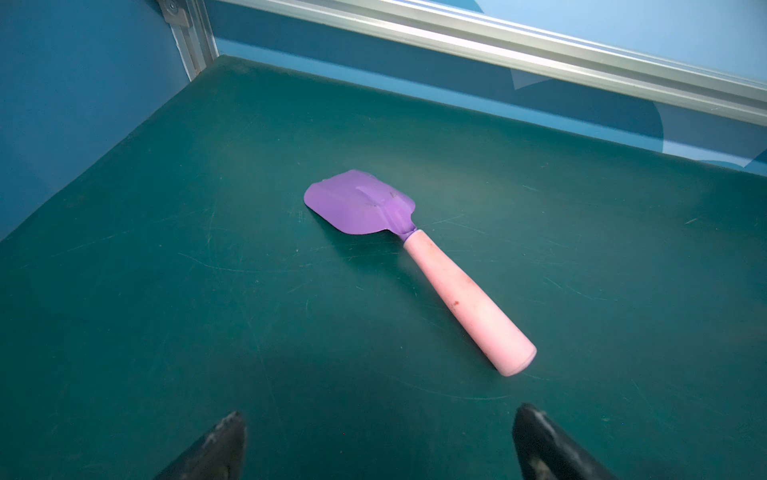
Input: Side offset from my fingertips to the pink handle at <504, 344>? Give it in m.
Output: 0.075 meters right
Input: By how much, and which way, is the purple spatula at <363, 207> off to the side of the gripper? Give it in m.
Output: 0.008 meters left
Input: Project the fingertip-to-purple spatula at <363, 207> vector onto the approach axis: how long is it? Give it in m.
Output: 0.134 meters
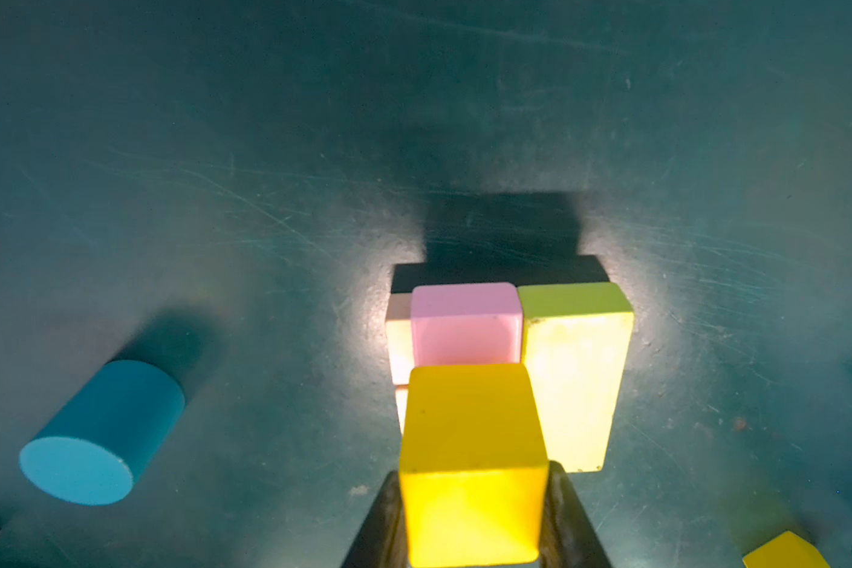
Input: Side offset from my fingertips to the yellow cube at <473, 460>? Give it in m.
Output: 0.002 meters right
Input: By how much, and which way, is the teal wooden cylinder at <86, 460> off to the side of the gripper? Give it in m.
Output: 0.113 meters left
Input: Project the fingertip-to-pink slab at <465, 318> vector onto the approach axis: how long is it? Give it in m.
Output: 0.026 meters
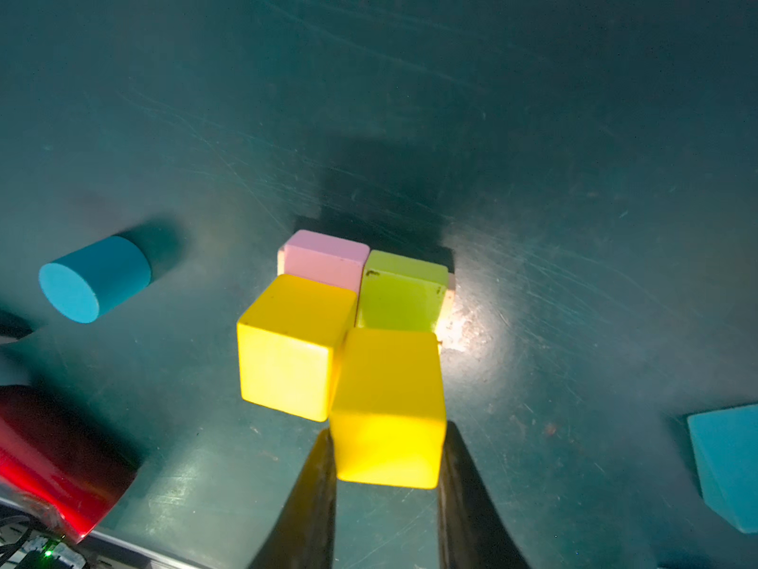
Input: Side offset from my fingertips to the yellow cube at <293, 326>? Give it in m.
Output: 0.023 meters left
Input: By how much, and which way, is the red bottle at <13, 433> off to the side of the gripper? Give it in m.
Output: 0.237 meters left
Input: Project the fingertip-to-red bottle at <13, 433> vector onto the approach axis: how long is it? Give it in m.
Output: 0.081 meters
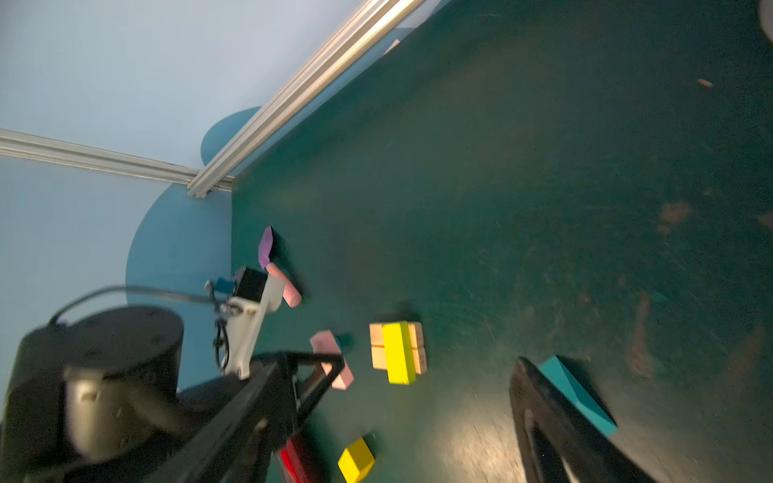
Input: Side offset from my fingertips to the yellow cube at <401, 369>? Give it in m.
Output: 0.015 meters right
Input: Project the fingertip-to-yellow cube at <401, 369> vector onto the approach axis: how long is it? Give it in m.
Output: 0.141 meters
